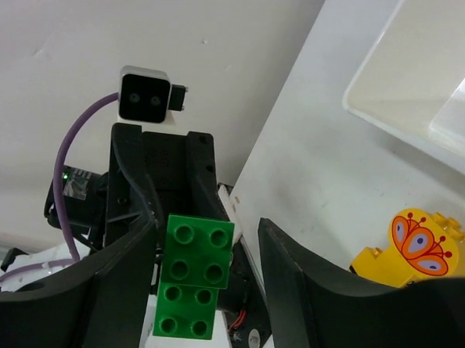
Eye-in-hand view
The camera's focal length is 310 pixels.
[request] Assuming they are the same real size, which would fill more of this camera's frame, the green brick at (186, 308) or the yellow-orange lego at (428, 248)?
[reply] the green brick
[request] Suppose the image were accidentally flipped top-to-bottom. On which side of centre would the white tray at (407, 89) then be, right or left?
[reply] right
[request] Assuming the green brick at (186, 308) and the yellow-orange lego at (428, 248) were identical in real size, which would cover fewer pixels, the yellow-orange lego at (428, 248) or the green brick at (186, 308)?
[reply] the yellow-orange lego
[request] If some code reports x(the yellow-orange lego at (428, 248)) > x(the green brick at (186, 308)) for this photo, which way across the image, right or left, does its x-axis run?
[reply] right
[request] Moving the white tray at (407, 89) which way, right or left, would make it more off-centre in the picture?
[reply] right
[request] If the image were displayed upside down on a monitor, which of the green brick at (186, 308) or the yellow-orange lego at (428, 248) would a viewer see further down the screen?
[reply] the yellow-orange lego
